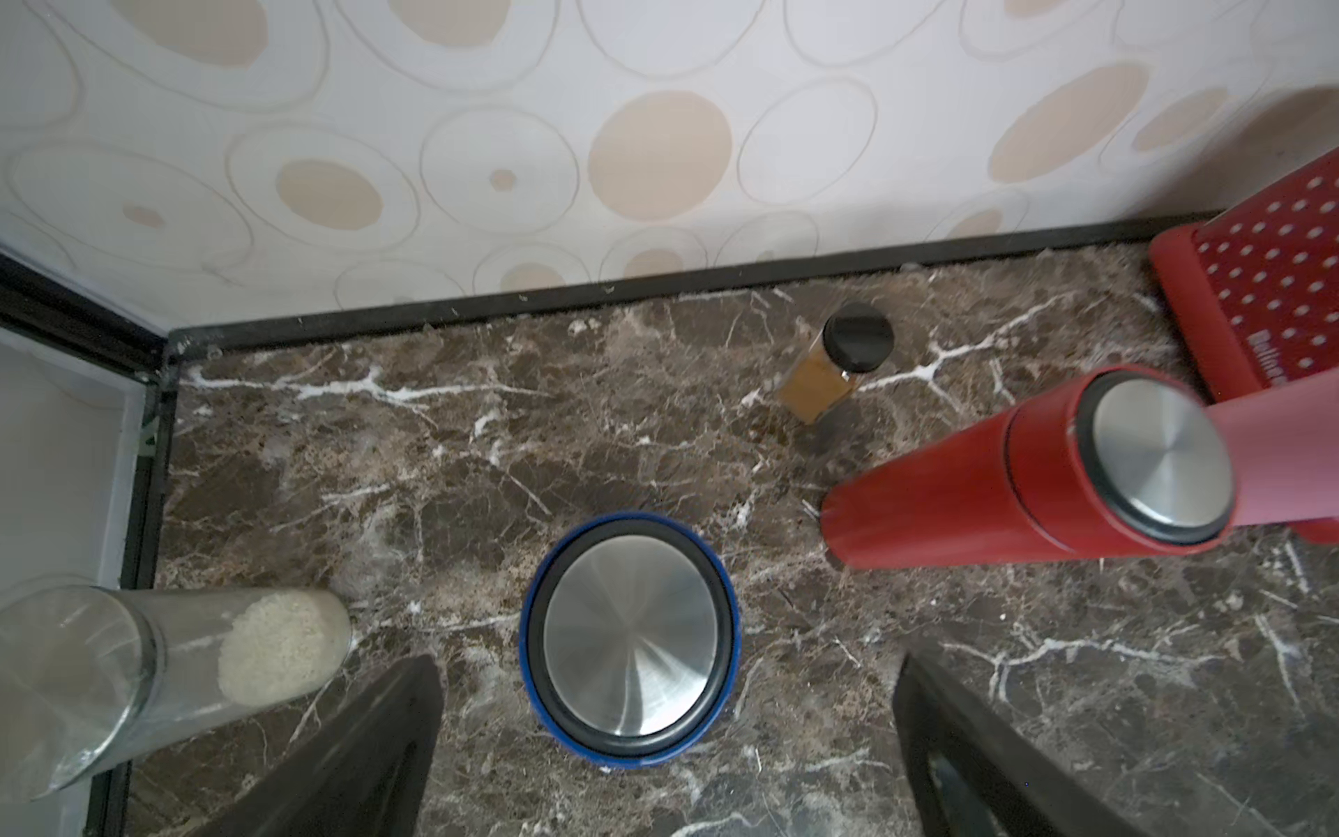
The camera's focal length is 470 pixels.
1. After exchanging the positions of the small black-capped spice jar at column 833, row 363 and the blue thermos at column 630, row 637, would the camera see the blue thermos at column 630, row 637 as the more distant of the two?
yes
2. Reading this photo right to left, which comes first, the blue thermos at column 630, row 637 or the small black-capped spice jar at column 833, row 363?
the small black-capped spice jar
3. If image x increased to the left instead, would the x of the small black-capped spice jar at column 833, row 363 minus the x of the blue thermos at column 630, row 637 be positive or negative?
negative
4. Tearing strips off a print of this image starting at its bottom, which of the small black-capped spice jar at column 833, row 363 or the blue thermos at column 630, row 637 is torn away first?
the blue thermos
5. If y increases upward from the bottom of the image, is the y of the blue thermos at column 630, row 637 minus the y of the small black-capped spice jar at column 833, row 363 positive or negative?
negative
